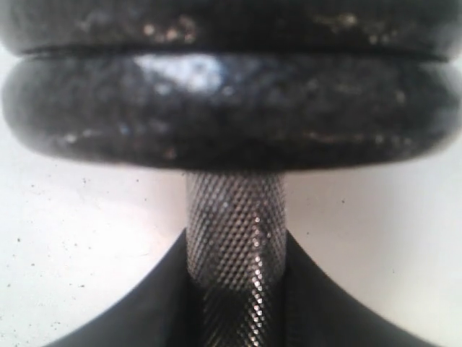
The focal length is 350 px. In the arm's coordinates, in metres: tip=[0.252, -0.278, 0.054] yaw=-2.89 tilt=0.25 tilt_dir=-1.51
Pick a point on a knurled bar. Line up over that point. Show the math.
Knurled bar: at (235, 217)
Spot straight below the gripper: (234, 252)
Error right in the image ≈ -0.002 m
Error up in the image ≈ 0.023 m
Image right, in the arm's axes = (cos(yaw), sin(yaw)) = (cos(-2.89), sin(-2.89)) = (-0.969, -0.249)
Image up, in the arm's axes = (-sin(yaw), cos(yaw)) = (0.249, -0.969)
Move = error right × image right + error up × image up = -0.002 × (-0.969, -0.249) + 0.023 × (0.249, -0.969) = (0.008, -0.022) m
New position = tip + move = (0.252, -0.278) + (0.008, -0.022) = (0.260, -0.300) m
Length of the move = √(0.008² + (-0.022)²) = 0.023 m
Lined up before moving (within 0.02 m)? 0.023 ≥ 0.02, so no
